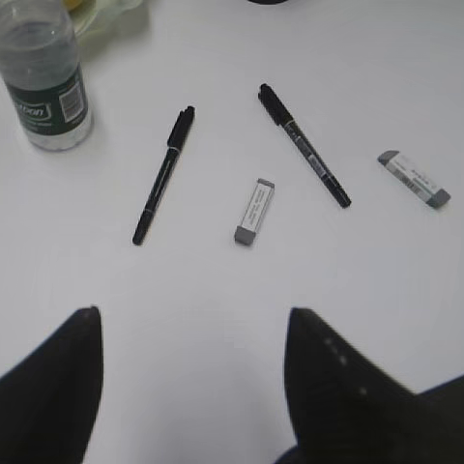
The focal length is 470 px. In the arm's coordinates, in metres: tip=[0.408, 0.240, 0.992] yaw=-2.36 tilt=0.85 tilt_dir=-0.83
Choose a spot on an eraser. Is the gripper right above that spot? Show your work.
Eraser: at (246, 232)
Going straight down, the gripper lands at: (172, 416)
Offset right in the picture ≈ 0.056 m
Offset up in the picture ≈ 0.132 m
Picture right, in the arm's axes = (cos(yaw), sin(yaw)) = (cos(-2.36), sin(-2.36)) = (-0.710, -0.704)
Picture up, in the arm's axes = (-sin(yaw), cos(yaw)) = (0.704, -0.710)
Move = offset right × picture right + offset up × picture up = 0.056 × (-0.710, -0.704) + 0.132 × (0.704, -0.710) = (0.053, -0.133) m
Goal = tip + move = (0.408, 0.240) + (0.053, -0.133) = (0.461, 0.107) m
Length of the move = √(0.053² + (-0.133)²) = 0.143 m
Lined up (within 0.02 m)? 0.143 ≥ 0.02, so no
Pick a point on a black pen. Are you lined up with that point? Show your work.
Black pen: at (275, 108)
Going straight down, the gripper lands at: (172, 416)
Offset right in the picture ≈ 0.090 m
Offset up in the picture ≈ 0.258 m
Picture right, in the arm's axes = (cos(yaw), sin(yaw)) = (cos(-2.36), sin(-2.36)) = (-0.710, -0.704)
Picture up, in the arm's axes = (-sin(yaw), cos(yaw)) = (0.704, -0.710)
Move = offset right × picture right + offset up × picture up = 0.090 × (-0.710, -0.704) + 0.258 × (0.704, -0.710) = (0.118, -0.247) m
Goal = tip + move = (0.408, 0.240) + (0.118, -0.247) = (0.526, -0.007) m
Length of the move = √(0.118² + (-0.247)²) = 0.274 m
Lined up (within 0.02 m)? 0.274 ≥ 0.02, so no
